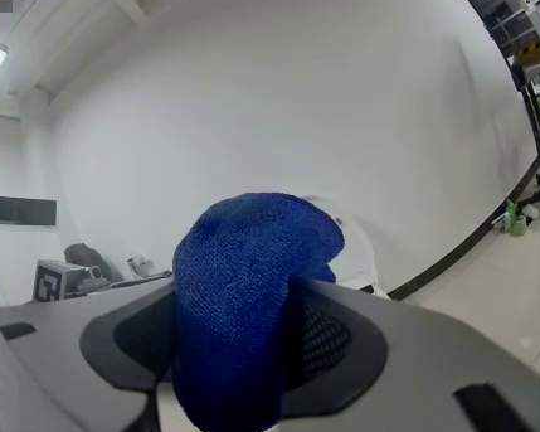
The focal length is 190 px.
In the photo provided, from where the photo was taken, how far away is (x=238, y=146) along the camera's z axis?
1.001 m

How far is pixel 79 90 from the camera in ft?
2.845

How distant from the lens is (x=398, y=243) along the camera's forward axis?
1202mm

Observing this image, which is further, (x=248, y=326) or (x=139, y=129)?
(x=139, y=129)

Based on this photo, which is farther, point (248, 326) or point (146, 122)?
point (146, 122)

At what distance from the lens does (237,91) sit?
0.935 metres

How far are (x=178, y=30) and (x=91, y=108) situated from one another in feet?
3.029

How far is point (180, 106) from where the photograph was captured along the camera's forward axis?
3.068 feet

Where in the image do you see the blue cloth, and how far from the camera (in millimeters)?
[251,321], 89 millimeters

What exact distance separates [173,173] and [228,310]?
1.122 m

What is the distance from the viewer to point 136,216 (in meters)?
1.071

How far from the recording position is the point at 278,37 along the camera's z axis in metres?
0.874

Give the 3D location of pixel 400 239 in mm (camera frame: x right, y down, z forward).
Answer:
(861, 185, 1199)

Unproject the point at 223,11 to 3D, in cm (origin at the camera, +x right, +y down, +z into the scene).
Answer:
(-25.4, -136.0, 80.0)

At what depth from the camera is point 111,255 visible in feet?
3.717

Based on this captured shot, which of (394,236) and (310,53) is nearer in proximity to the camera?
(310,53)

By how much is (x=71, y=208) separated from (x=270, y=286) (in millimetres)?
1898

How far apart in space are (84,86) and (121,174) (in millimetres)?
941
